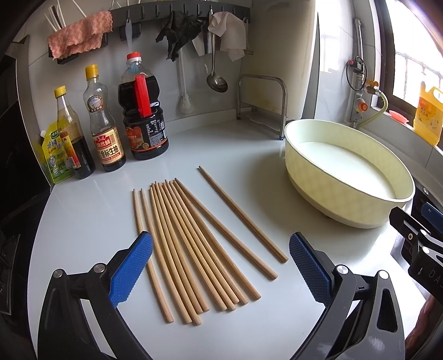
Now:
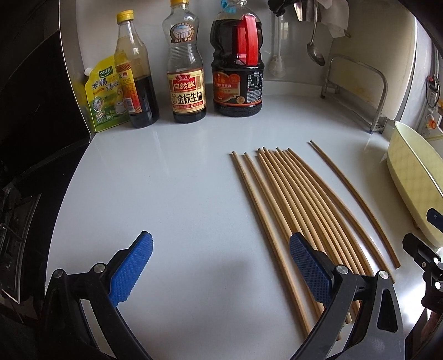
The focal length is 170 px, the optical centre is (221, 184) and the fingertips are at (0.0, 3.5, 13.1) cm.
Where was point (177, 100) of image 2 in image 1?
[102, 155]
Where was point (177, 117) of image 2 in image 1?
[105, 167]
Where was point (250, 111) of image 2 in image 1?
[158, 151]
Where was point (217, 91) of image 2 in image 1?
[130, 141]
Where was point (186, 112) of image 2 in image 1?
[109, 163]
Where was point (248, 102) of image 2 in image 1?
[152, 145]
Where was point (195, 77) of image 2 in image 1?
[109, 135]
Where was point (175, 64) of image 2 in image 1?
[95, 128]
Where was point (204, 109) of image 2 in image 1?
[123, 157]
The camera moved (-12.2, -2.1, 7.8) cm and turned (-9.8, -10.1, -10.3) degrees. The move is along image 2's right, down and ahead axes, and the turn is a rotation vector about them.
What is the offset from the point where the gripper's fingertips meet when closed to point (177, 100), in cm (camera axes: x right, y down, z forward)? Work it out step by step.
Match in image 1: (102, 155)
Lens distortion: too large to triangulate
Depth by eye ≈ 26.4 cm
Right of the camera ≈ -7.6 cm
Down from the camera ≈ -14.7 cm
From the fingertips = (right, down, depth) − fingertips = (-7.6, -14.7, 26.4) − (0.0, 3.5, 13.1) = (-7.6, -18.2, 13.3) cm
Between the fingers? no
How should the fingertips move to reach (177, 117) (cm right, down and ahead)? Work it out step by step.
Match in image 1: (105, 167)
Lens distortion: too large to triangulate
Depth by eye ≈ 29.3 cm
Right of the camera ≈ -8.2 cm
Down from the camera ≈ -12.7 cm
From the fingertips = (right, down, depth) − fingertips = (-8.2, -12.7, 29.3) − (0.0, 3.5, 13.1) = (-8.2, -16.2, 16.2) cm
Between the fingers? no
